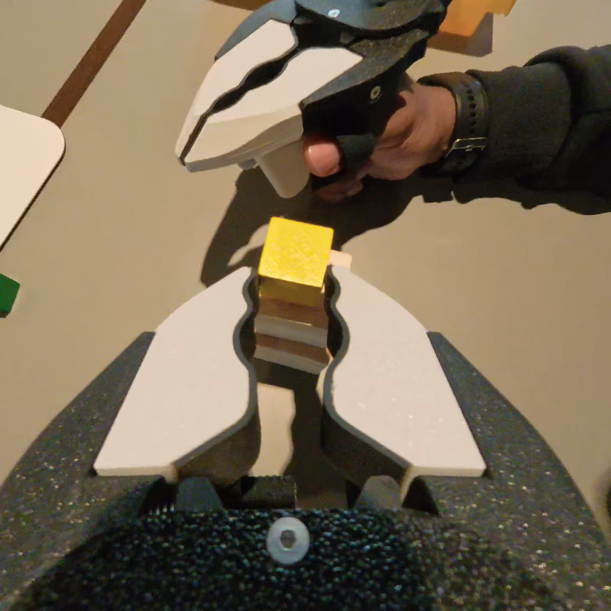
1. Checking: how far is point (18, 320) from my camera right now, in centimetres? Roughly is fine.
The camera is 23 centimetres from point (18, 320).
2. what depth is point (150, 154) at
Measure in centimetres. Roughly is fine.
27 centimetres or so.
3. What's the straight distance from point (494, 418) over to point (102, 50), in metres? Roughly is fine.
0.40 metres or so.
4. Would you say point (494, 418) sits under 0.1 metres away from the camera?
yes
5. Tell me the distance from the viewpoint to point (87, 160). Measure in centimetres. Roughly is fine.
Close to 27 centimetres.
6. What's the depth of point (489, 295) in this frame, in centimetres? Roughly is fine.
Somewhere near 27 centimetres.
